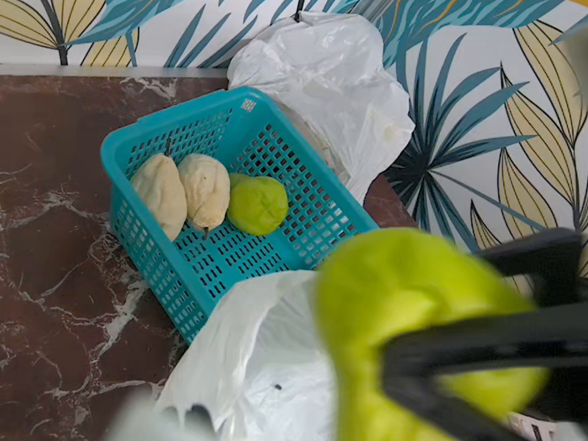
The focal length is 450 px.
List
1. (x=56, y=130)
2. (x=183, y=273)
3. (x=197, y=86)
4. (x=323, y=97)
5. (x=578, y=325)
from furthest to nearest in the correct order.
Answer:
(x=197, y=86) > (x=323, y=97) > (x=56, y=130) > (x=183, y=273) > (x=578, y=325)

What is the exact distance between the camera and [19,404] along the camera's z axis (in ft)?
1.099

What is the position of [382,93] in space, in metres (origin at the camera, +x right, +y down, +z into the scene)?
(0.112, -0.160, 0.631)

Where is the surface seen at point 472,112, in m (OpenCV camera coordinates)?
(0.272, -0.166, 0.796)

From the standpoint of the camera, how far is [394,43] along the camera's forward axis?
0.855 meters

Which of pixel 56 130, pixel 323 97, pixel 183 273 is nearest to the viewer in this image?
pixel 183 273

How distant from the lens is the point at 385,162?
60.1 cm

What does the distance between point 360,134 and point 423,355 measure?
453 mm

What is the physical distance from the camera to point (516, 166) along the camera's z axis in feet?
2.531

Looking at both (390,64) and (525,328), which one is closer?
(525,328)

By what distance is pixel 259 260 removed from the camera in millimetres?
568

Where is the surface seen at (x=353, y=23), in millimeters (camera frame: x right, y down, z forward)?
(87, -284, 712)

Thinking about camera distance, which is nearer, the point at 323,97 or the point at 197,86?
the point at 323,97

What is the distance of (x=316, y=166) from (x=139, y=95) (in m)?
0.254

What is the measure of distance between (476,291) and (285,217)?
454 millimetres

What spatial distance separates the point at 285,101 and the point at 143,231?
294mm

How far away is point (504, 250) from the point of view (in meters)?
0.206

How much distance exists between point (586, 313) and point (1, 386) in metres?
0.372

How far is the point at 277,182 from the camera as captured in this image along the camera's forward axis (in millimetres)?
550

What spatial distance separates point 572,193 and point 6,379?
0.738 metres

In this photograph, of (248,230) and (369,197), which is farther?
(369,197)

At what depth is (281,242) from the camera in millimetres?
607

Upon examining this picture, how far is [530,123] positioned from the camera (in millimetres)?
750
